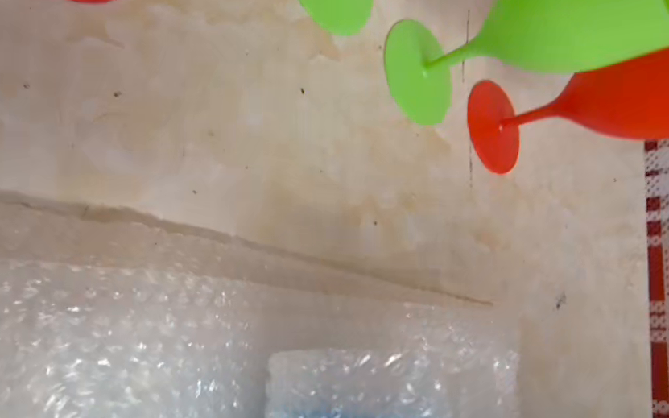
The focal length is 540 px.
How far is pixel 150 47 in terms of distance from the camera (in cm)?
27.3

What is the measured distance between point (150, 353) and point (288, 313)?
0.086m

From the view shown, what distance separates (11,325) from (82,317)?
2.9 cm

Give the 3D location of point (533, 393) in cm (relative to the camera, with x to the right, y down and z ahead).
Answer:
(16.4, 14.6, 47.2)

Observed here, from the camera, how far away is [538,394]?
1.563 ft

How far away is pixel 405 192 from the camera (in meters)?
0.395

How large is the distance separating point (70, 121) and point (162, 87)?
0.171 feet

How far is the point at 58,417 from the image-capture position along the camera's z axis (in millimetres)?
212

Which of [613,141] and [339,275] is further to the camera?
[613,141]

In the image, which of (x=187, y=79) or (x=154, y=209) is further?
(x=187, y=79)

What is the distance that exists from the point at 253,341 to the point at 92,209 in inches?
4.16

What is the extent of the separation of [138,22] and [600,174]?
52.1cm

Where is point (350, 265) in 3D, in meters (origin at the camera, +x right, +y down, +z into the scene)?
(0.008, 0.034, 0.347)

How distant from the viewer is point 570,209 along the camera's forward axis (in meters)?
0.564

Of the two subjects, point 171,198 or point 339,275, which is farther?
point 339,275

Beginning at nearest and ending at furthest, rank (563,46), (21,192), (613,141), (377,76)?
1. (21,192)
2. (563,46)
3. (377,76)
4. (613,141)

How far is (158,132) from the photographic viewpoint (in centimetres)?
26.9

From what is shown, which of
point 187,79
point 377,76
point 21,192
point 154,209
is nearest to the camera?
point 21,192

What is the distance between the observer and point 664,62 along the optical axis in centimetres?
35.9

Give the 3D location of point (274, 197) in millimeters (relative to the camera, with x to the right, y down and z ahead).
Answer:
(-36, -5, 314)

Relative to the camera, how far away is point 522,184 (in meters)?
0.507

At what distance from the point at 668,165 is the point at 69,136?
0.762 metres

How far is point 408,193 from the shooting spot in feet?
1.305
